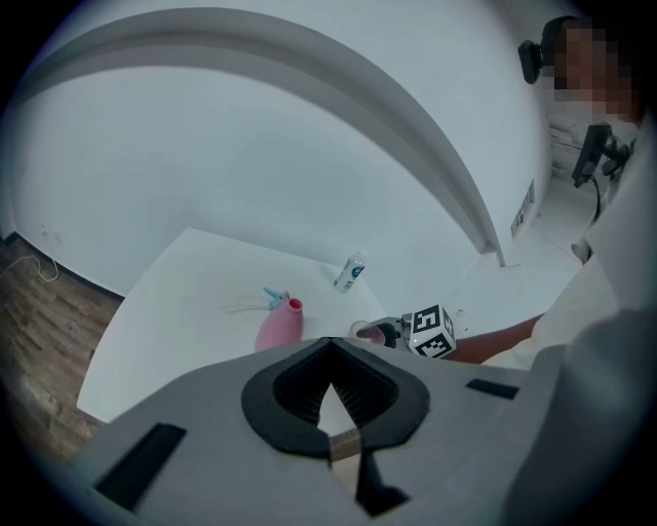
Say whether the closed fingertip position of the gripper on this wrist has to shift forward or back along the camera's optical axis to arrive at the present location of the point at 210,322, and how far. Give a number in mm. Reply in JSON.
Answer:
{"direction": "forward", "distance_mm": 165}

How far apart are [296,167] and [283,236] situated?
0.934 ft

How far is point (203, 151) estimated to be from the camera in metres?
0.381

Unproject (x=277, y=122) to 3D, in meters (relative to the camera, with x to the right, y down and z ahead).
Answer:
(-0.178, -0.482, 0.405)

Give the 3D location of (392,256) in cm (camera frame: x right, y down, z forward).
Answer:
(37.4, -4.3, 88.5)

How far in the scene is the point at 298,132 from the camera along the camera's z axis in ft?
1.445

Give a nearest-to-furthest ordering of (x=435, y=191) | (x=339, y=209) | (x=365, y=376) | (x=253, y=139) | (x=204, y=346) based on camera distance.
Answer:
(x=365, y=376) → (x=204, y=346) → (x=253, y=139) → (x=339, y=209) → (x=435, y=191)

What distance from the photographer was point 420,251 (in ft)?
3.042

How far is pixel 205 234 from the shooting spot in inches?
19.03

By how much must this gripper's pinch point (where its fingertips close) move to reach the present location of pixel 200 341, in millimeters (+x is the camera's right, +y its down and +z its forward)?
(-260, 99, 121)

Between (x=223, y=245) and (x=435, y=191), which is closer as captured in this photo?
(x=223, y=245)

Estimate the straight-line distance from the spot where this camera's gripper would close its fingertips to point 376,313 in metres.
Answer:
0.535

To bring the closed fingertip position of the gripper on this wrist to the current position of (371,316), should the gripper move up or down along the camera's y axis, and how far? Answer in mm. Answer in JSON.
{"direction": "down", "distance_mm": 150}

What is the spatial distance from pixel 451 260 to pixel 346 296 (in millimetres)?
1084

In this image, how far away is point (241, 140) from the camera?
40.5 centimetres

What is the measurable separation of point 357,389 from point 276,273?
481 millimetres

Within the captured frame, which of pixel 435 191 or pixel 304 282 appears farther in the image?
pixel 435 191

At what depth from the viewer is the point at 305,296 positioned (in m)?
0.490

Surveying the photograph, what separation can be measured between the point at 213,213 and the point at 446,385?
73.3 cm

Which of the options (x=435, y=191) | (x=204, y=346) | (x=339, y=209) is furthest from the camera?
(x=435, y=191)

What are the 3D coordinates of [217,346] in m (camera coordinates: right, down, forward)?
(-0.222, 0.164, 0.243)

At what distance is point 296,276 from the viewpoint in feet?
1.809

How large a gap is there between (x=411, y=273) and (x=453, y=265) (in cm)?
52.5

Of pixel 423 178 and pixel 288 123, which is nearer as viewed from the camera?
pixel 288 123

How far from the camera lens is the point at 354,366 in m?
0.080

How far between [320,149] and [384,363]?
63.8cm

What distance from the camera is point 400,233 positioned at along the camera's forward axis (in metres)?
0.805
